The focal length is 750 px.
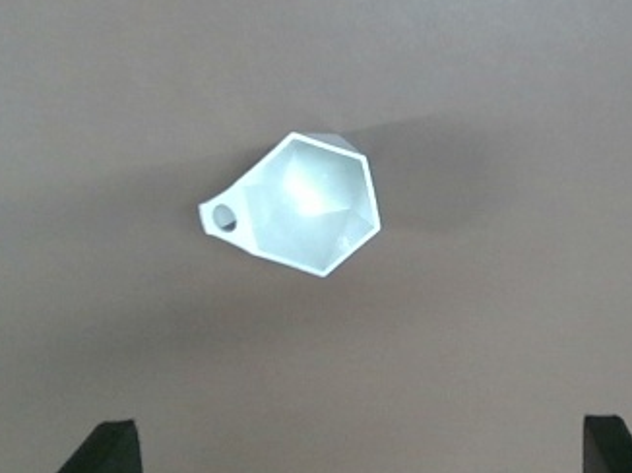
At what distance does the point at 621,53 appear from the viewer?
1.616 ft

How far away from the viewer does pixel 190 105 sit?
537 millimetres

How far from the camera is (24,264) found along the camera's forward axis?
0.581 metres

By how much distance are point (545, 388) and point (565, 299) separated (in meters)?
0.071

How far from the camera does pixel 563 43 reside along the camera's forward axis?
496mm

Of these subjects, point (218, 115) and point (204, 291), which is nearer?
point (218, 115)

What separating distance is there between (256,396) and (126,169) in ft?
0.636

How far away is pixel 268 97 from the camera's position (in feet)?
1.738

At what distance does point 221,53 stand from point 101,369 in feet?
0.832

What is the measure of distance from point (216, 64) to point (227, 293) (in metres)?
0.167

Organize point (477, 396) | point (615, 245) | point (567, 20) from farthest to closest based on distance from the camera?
point (477, 396), point (615, 245), point (567, 20)

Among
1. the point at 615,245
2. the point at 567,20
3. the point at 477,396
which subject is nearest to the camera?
the point at 567,20

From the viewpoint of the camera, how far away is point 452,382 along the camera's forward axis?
0.569 metres

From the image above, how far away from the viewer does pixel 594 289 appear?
0.538m

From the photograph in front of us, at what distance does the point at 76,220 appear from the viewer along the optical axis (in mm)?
568

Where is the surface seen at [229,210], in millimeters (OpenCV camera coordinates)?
(-54, -18, 497)

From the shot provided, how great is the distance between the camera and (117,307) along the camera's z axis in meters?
0.582

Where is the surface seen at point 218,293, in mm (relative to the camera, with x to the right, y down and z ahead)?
(-70, 41, 571)

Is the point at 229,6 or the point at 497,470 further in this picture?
the point at 497,470

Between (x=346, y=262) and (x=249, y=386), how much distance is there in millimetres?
121

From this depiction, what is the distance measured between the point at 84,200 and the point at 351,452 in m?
0.274

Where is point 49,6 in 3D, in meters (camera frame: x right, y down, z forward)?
(-0.183, -0.160, 0.530)

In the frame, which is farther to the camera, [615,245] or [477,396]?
[477,396]
